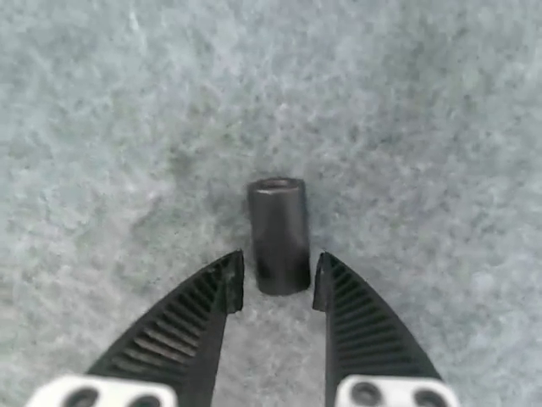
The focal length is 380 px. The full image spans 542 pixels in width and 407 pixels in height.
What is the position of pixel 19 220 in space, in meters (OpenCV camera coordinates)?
(-0.084, 0.005, 0.124)

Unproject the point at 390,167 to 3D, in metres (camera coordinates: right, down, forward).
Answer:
(0.038, -0.013, 0.131)

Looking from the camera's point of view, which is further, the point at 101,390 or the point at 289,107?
the point at 289,107

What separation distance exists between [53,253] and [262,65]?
0.09m

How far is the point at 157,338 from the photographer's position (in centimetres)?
8.8

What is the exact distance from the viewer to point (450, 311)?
0.482 ft

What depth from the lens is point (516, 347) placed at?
0.15m

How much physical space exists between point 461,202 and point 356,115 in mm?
50

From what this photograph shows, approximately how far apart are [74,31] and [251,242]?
3.31 inches

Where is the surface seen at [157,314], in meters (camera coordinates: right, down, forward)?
(-0.030, 0.028, 0.096)

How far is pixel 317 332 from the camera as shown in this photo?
0.468 feet

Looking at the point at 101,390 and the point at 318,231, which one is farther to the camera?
the point at 318,231

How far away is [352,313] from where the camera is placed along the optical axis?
9.8cm

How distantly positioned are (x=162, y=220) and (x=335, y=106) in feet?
0.23

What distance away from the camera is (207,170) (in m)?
0.12

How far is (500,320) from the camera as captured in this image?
0.15 m

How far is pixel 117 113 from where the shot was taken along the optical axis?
0.390ft

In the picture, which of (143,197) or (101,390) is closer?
(101,390)

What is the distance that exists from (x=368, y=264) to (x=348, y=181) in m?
0.03

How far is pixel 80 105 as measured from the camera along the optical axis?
0.12 m

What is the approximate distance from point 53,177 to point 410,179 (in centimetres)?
11.7
